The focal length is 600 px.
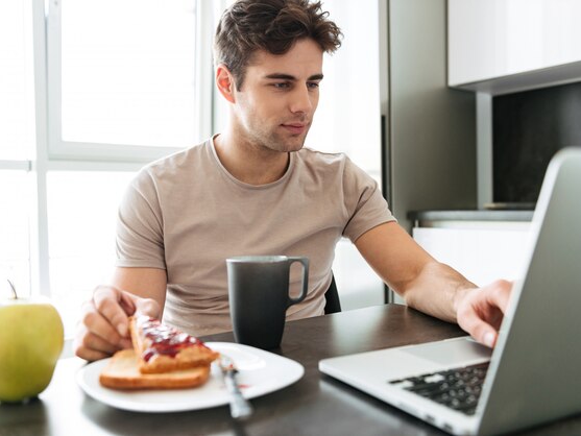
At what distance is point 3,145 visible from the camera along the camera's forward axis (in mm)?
2624

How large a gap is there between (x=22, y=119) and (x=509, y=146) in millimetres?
2229

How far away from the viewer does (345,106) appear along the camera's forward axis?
2839 mm

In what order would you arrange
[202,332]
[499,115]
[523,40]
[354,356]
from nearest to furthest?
[354,356], [202,332], [523,40], [499,115]

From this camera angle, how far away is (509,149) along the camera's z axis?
284 cm

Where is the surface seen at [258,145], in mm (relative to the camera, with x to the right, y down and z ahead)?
(-80, -180, 1500)

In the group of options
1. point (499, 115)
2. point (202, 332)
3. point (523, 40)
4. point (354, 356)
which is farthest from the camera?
point (499, 115)

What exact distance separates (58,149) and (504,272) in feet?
6.55

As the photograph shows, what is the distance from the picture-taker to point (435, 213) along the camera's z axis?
256 centimetres

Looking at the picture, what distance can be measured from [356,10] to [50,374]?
8.05ft

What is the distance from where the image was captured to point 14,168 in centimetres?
263

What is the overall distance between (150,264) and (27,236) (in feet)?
5.31

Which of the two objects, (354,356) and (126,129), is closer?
(354,356)

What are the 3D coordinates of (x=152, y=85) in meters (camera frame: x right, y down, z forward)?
(-0.71, -0.69, 3.13)

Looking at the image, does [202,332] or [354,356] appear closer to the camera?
[354,356]

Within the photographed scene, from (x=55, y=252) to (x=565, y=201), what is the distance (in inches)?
105

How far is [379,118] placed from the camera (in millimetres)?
2647

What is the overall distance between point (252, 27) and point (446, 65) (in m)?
1.55

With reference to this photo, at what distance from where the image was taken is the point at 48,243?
2.69 m

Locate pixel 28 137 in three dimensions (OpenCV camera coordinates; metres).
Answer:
(-1.16, -0.36, 2.67)

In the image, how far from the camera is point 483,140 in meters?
2.94

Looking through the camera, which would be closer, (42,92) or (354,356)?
(354,356)

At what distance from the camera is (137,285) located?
1299 mm
